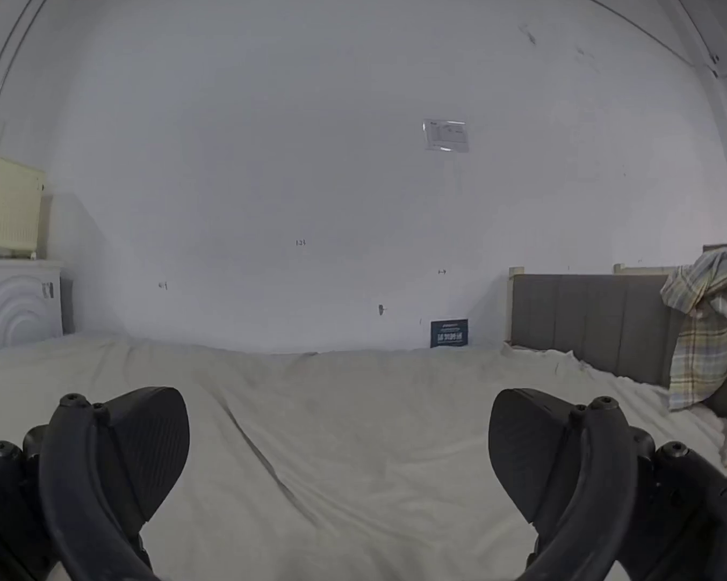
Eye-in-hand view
How far is the spot at pixel (209, 232) from me, looking through this camera? A rough figure will do.

1.2 m

Nearer to camera: the spot at pixel (252, 32), or the spot at pixel (604, 234)?

The spot at pixel (252, 32)

Determine whether the spot at pixel (437, 195) is positioned at a distance of less than 0.8 m from the camera.

No

Which sits further from the lens, the spot at pixel (358, 416) or the spot at pixel (398, 288)?

The spot at pixel (398, 288)

distance camera the spot at pixel (492, 282)
A rough figure will do.

1.3 m

How far is the spot at pixel (492, 282) located from the spot at pixel (604, 234)? A rough figure will do.

0.9 m

